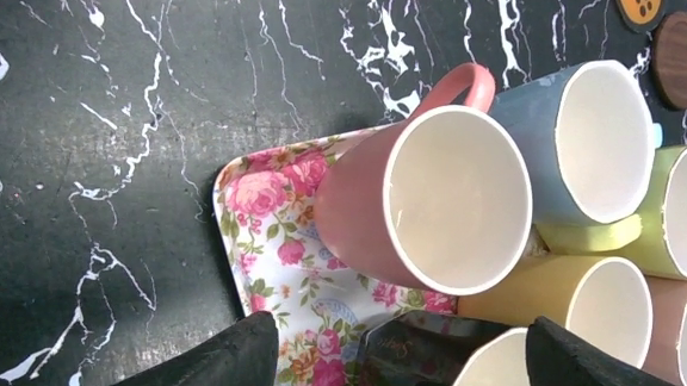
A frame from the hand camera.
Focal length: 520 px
**Question:** lateral delta fingertips to the glossy pink ceramic mug @ (x=422, y=194)
(in m) No need to be exact.
**Answer:** 0.01 m right, more or less.

**Question:** how far forward along the gripper's pointing direction is the glossy pink ceramic mug @ (x=422, y=194) relative to the finger tips
(in m) No need to be exact.
**Answer:** Around 0.12 m to go.

